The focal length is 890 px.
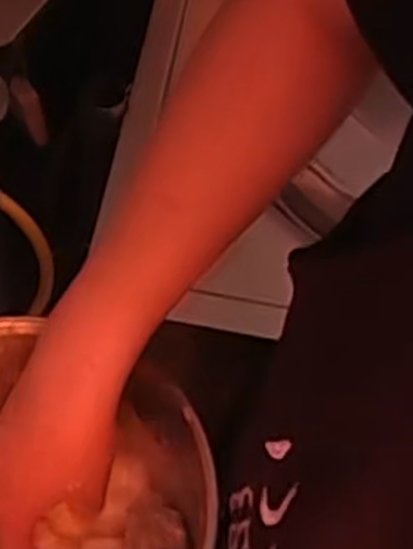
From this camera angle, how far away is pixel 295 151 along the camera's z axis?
0.42 metres

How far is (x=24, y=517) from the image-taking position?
1.570 feet

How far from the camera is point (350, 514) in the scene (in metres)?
0.29

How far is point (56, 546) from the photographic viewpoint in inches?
20.14

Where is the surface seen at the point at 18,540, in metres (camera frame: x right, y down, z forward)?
(-0.101, 0.140, 0.488)

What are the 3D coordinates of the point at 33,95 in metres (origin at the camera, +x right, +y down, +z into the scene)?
(-0.272, -0.282, 1.364)

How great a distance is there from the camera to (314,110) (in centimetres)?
40.8

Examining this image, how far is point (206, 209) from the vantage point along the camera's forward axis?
427 millimetres

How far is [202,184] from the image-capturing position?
1.386 ft

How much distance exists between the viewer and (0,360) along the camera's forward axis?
0.51 m

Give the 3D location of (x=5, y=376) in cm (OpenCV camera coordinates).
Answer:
(-11.8, 5.9, 52.5)

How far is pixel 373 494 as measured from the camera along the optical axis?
0.928 feet
